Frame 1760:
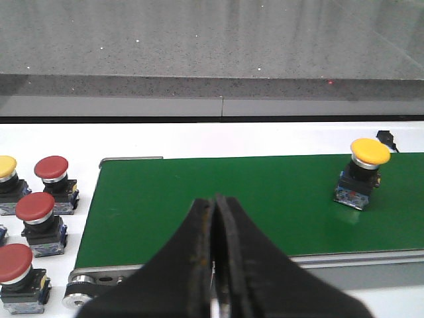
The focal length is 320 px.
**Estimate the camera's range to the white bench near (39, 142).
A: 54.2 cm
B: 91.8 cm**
A

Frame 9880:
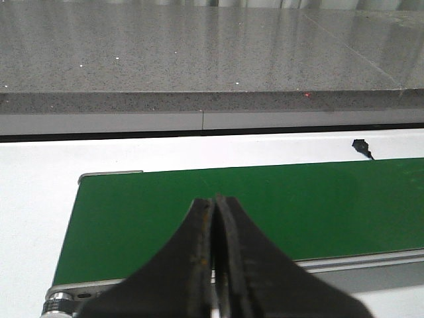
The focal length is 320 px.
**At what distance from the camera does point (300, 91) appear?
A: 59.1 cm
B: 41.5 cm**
A

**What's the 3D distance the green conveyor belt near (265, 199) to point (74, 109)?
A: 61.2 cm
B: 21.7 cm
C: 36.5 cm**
C

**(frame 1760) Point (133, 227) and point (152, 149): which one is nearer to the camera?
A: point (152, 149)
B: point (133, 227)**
B

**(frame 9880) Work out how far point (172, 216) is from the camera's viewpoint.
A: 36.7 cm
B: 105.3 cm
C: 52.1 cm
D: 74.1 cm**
A

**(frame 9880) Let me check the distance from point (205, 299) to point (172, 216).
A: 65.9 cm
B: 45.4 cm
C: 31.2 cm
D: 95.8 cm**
C

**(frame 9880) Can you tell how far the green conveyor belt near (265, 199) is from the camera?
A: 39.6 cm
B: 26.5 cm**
A

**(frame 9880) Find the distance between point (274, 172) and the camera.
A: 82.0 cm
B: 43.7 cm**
B

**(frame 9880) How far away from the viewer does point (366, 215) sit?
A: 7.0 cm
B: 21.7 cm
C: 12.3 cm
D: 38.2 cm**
D

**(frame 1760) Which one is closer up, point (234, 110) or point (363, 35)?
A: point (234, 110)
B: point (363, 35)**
A

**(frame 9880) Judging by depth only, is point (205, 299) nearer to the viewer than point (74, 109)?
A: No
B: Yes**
B

